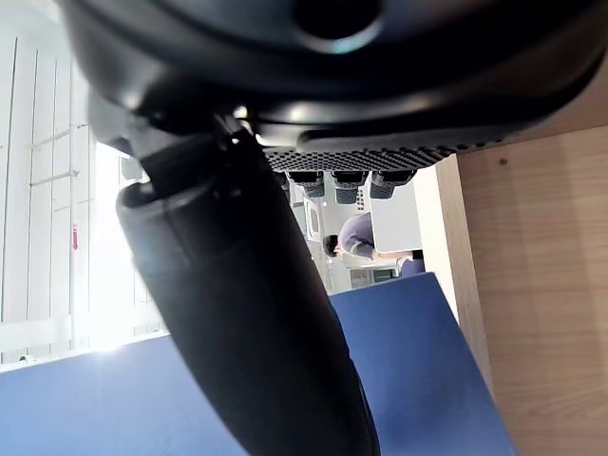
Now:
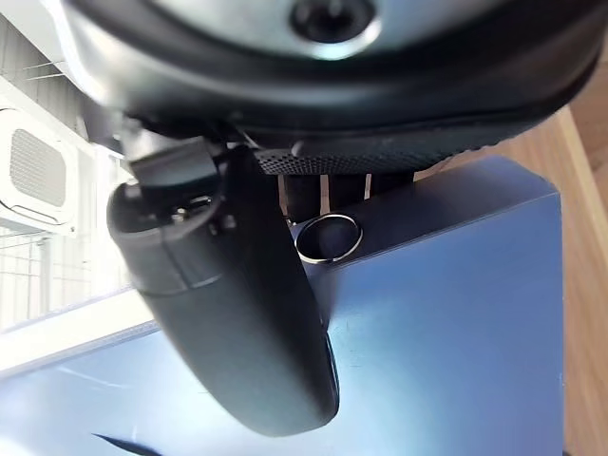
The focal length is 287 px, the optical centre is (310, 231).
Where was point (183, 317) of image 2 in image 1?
moved
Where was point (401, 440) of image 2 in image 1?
out of view
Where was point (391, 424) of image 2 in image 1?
out of view
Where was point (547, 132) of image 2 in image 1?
out of view
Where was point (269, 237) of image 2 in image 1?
on the gripper
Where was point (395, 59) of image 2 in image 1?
on the gripper
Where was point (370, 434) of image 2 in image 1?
out of view
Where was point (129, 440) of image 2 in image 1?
out of view
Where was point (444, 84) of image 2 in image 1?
on the gripper
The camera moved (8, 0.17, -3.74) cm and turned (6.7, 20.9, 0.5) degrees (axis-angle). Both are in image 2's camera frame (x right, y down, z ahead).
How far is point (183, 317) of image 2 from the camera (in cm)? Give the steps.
In image 1: it moved, so can't triangulate
Depth ≈ 5.9 cm
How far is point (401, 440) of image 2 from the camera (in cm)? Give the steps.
In image 1: out of view, so can't triangulate
Depth ≈ 12.9 cm
